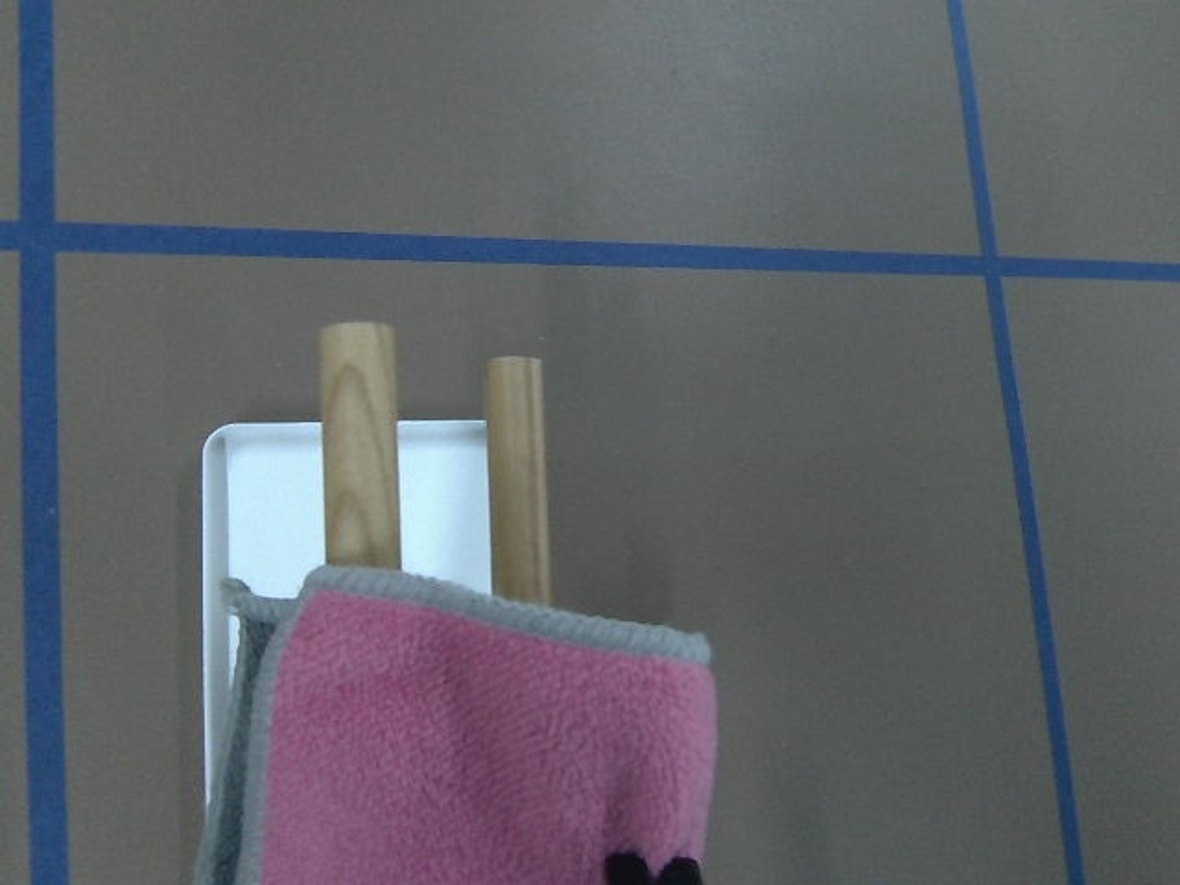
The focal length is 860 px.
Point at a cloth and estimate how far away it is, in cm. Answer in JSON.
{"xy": [432, 732], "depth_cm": 15.4}
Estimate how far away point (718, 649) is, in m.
0.341
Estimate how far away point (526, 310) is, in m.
0.332
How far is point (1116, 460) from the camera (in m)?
0.431
